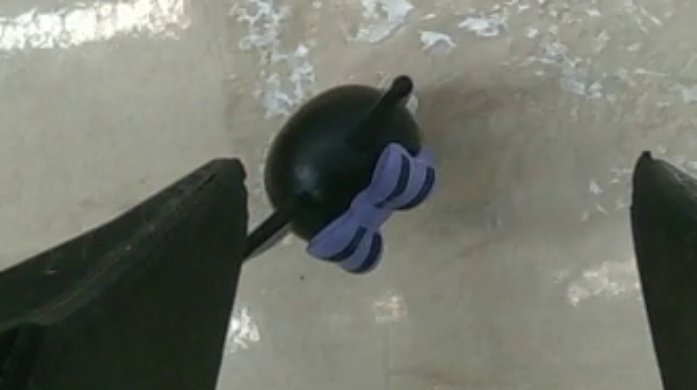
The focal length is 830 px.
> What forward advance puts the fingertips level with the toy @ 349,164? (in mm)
Roughly 14 millimeters.
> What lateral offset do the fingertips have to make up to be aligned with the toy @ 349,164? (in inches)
0.7 inches left.
